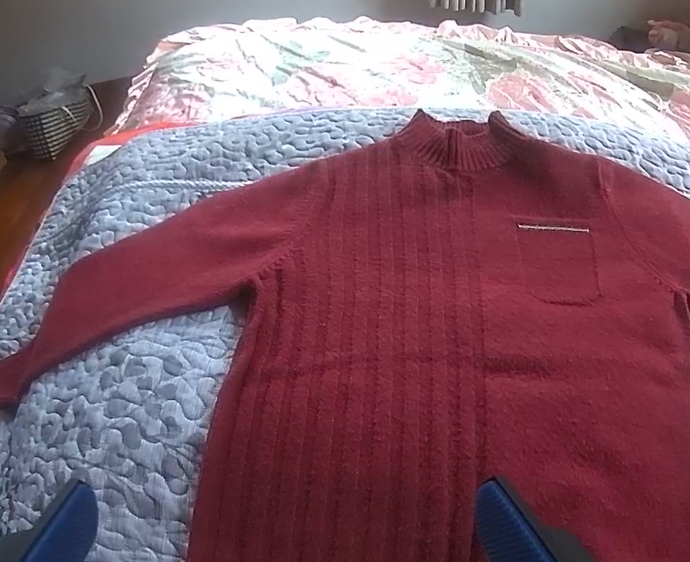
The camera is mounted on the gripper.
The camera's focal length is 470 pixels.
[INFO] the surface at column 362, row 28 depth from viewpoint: 51.4 inches
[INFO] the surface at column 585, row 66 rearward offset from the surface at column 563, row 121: 24.5 inches
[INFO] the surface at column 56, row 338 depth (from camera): 18.0 inches
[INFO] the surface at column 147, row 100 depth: 44.8 inches
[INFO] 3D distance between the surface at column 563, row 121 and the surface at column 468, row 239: 9.8 inches
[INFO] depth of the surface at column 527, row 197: 20.4 inches
